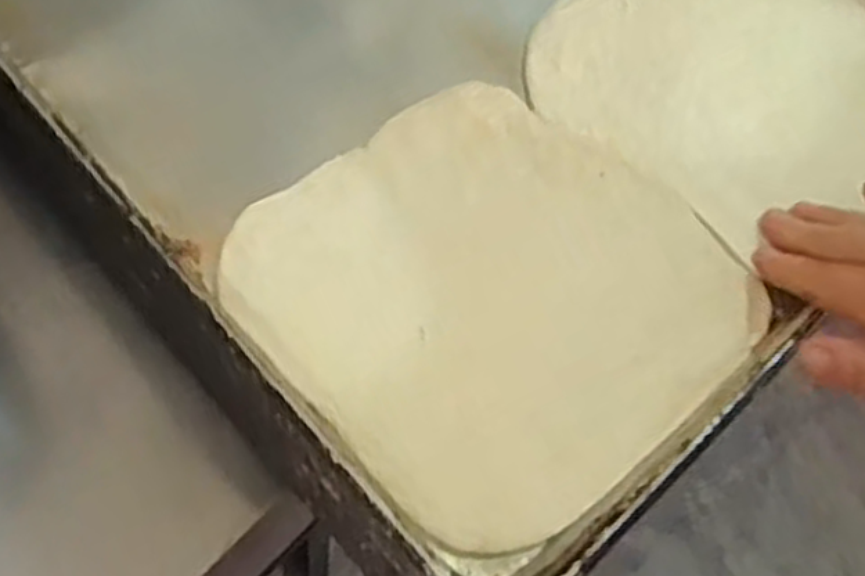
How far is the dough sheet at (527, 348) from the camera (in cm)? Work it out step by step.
Opposite edges: (343, 153), (634, 470)
Physical size ≈ 19.2 cm
Size in pixels = sqrt((634 - 343)^2 + (470 - 153)^2) = 430 px
Focal length ≈ 970 px
Depth = focal length * physical size / size in pixels = 970 * 19.2 / 430 = 43.3 cm
